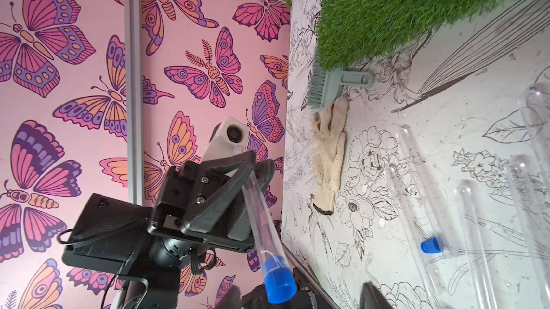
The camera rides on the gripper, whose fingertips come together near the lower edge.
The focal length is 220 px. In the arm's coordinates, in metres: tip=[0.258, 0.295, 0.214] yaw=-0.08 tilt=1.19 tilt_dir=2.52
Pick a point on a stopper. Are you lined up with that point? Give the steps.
Stopper: at (278, 286)
Going straight down, the gripper lands at: (526, 246)
Offset right in the image ≈ -0.023 m
Offset up in the image ≈ -0.003 m
Image right, in the arm's axes = (cos(yaw), sin(yaw)) = (cos(-0.08), sin(-0.08)) = (0.997, -0.080)
Image up, in the arm's axes = (-sin(yaw), cos(yaw)) = (0.080, 0.997)
Move = offset right * image right + offset up * image up = -0.023 * (0.997, -0.080) + (-0.003) * (0.080, 0.997) = (-0.023, -0.001) m
Target = tip + move = (0.258, 0.295) + (-0.023, -0.001) = (0.235, 0.294) m
Length of the move = sqrt((-0.023)^2 + (-0.001)^2) = 0.023 m
Lined up (within 0.02 m)? 0.023 >= 0.02, so no
